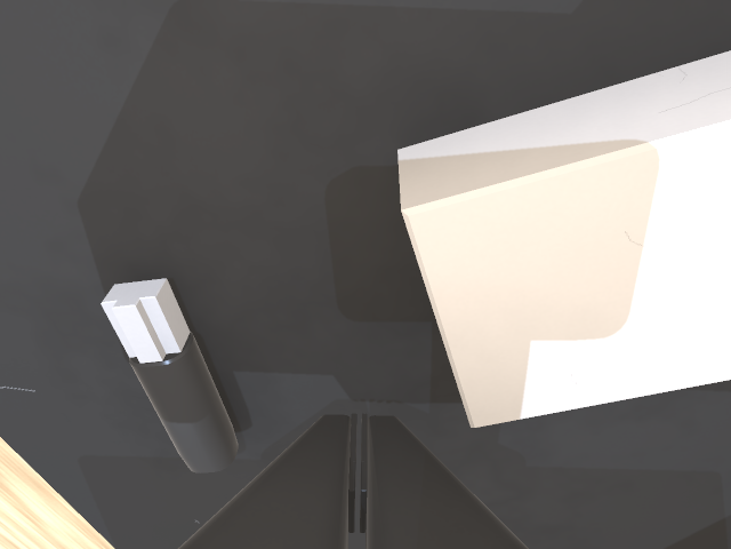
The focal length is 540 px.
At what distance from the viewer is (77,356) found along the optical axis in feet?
0.42

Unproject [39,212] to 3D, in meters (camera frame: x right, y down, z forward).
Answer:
(-0.065, -0.012, 0.107)

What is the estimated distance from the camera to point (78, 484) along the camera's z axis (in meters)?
0.16

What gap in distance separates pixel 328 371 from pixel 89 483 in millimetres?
85

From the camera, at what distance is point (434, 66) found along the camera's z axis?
90 mm

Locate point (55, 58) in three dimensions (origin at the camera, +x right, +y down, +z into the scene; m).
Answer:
(-0.052, -0.036, 0.091)

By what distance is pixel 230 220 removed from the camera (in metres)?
0.11

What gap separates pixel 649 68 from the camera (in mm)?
89

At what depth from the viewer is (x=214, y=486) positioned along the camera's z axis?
156mm

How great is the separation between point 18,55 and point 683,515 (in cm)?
19.6

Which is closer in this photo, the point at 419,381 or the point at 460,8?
the point at 460,8

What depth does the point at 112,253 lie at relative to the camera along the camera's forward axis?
0.11 metres

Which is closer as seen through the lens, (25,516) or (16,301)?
(16,301)

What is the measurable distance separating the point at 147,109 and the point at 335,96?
0.03m

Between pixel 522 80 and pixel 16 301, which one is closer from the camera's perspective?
pixel 522 80

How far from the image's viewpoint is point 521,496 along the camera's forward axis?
0.15 meters

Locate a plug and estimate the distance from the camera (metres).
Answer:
[173, 372], 0.115 metres

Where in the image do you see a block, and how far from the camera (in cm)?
[581,245], 7.9 cm
